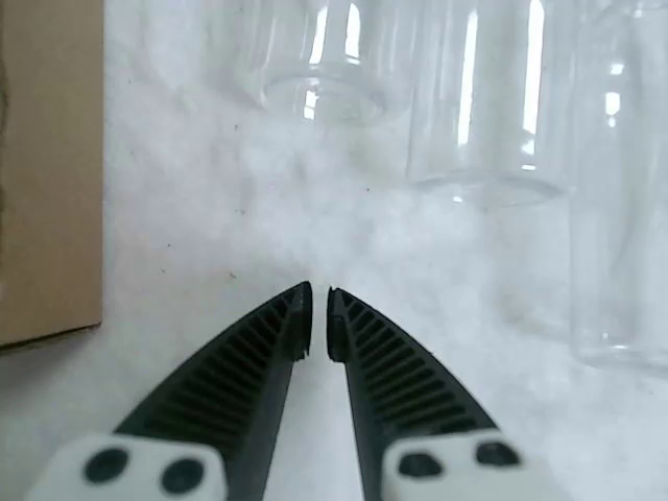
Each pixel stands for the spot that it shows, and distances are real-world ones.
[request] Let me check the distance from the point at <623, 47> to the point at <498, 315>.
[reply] 118 mm
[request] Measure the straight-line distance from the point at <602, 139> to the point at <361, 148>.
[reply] 96 mm
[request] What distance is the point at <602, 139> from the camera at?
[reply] 186 mm
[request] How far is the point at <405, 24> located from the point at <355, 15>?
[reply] 21 mm
